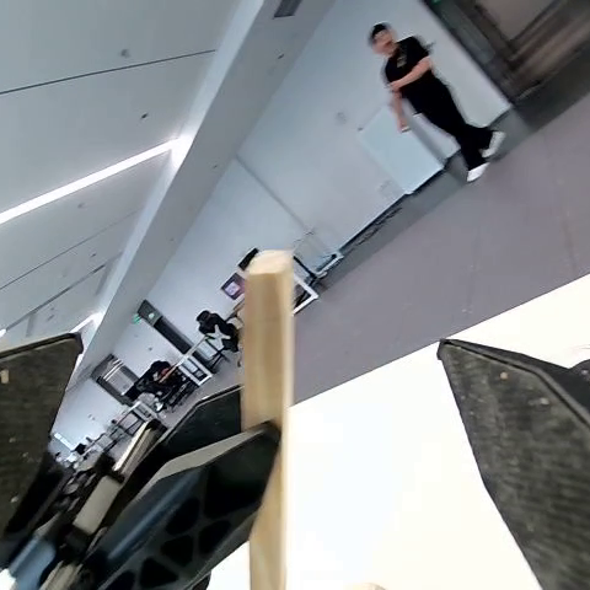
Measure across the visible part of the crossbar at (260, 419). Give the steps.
Real span: about 1.5 cm
Opposite edges: (242, 419), (285, 420)
Span in the image = sqrt((285 - 242)^2 + (420 - 419)^2) = 43 px
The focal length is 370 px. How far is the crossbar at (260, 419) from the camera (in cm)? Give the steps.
Distance = focal length * real span / span in the image = 370 * 1.5 / 43 = 12.9 cm
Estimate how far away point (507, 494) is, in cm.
7.1
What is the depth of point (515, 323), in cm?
42.2
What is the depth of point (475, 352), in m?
0.080
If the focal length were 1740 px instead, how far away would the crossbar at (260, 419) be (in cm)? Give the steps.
Distance = focal length * real span / span in the image = 1740 * 1.5 / 43 = 60.7 cm
